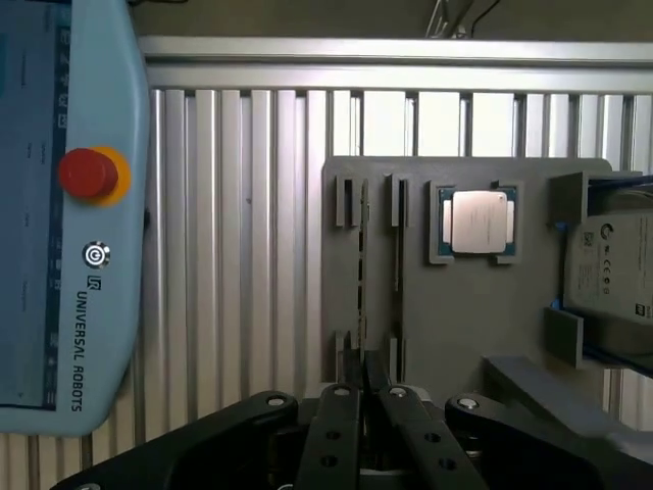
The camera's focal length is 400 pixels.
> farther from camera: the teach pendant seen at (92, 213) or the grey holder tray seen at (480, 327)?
The grey holder tray is further.
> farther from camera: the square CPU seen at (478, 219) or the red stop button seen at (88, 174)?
The square CPU is further.
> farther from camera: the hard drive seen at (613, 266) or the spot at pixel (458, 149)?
The spot at pixel (458, 149) is further.
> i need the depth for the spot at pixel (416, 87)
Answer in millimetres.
Its depth is about 289 mm.
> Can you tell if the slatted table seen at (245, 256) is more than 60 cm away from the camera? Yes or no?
no
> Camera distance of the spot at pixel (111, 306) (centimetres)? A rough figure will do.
25 cm or so.
